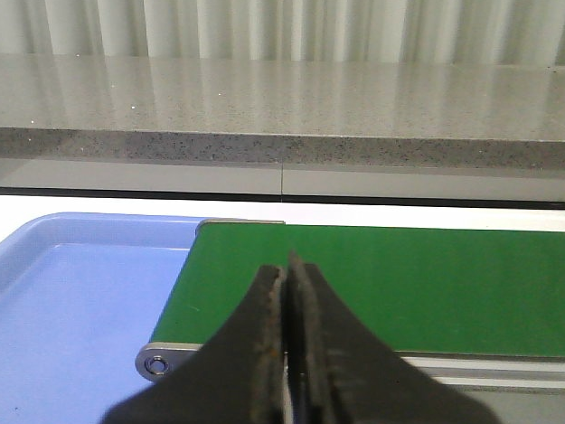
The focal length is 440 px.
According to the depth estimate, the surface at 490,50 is 991 mm from the camera.
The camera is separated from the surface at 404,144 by 549 mm.
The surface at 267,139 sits 558 mm from the camera.
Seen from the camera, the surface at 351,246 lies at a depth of 370 mm.
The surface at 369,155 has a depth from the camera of 559 mm.
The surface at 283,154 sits 567 mm from the camera.
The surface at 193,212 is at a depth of 576 mm.
